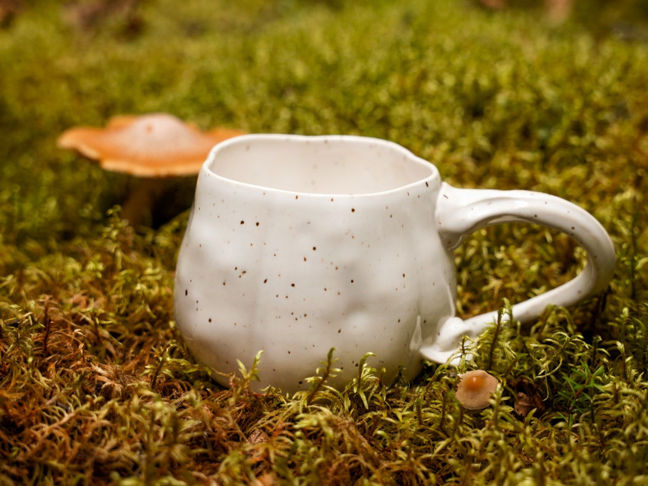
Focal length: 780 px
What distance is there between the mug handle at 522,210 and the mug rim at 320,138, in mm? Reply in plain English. Straight-line distance, the mug handle at 522,210 to the mug rim at 320,138: 91 mm.
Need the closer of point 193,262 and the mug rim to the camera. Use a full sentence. Point 193,262 and the mug rim differ in depth, and the closer of them is point 193,262.
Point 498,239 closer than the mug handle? No
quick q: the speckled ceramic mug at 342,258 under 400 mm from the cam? Yes
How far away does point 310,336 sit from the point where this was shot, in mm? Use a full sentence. From the look of it, point 310,336 is 243 mm from the camera.
